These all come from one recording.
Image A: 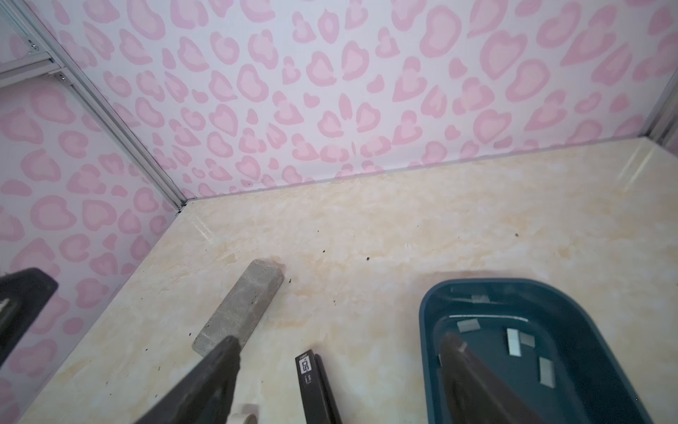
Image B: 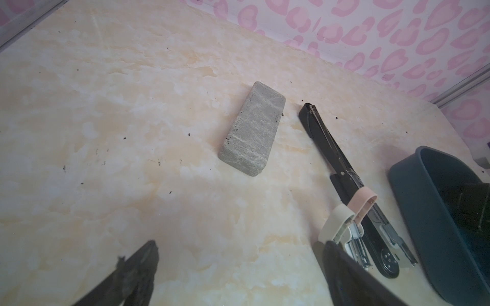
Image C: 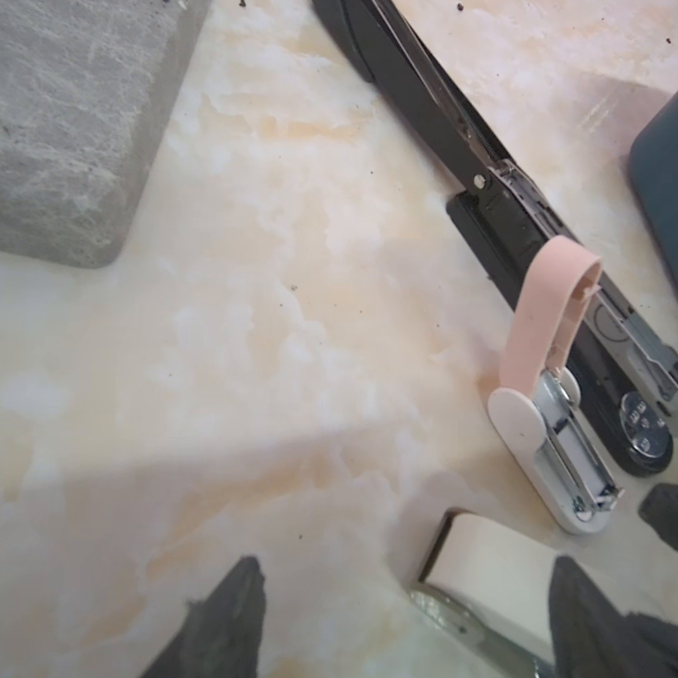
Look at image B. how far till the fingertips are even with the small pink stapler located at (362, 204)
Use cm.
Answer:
10.4 cm
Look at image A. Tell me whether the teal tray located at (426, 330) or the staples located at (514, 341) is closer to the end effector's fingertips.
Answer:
the teal tray
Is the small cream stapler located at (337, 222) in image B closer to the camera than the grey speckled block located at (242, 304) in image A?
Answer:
yes
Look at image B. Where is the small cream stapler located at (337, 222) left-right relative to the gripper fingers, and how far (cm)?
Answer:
11.4 cm right
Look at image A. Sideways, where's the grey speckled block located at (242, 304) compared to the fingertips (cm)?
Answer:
15.1 cm left
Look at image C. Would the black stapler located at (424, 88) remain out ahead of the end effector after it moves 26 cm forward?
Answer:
no
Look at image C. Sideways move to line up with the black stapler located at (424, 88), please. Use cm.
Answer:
1.3 cm right
